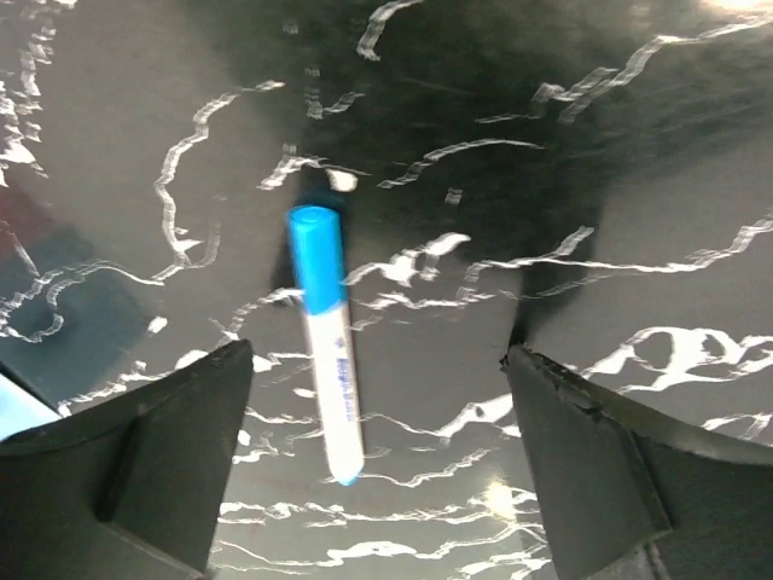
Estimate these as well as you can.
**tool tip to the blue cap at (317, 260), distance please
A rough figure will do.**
about 4cm

